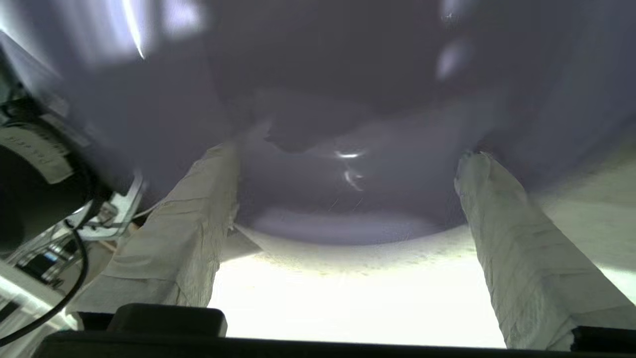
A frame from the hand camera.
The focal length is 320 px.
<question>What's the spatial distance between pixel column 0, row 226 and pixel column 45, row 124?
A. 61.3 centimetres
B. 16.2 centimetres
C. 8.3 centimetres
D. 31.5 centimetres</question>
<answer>C. 8.3 centimetres</answer>
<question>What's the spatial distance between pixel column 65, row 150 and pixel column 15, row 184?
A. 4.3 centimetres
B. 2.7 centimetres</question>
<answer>A. 4.3 centimetres</answer>
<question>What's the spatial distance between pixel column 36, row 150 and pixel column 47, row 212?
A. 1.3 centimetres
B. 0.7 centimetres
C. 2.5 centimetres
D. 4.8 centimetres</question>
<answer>D. 4.8 centimetres</answer>
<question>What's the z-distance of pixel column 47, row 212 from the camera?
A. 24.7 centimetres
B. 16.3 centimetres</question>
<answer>A. 24.7 centimetres</answer>
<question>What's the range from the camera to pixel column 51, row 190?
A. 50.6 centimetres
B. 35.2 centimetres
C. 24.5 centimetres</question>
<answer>C. 24.5 centimetres</answer>
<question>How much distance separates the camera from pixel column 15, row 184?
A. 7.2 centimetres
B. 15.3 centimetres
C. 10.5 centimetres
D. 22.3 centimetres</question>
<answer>D. 22.3 centimetres</answer>
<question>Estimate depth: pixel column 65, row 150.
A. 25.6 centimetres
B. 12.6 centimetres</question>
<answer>A. 25.6 centimetres</answer>
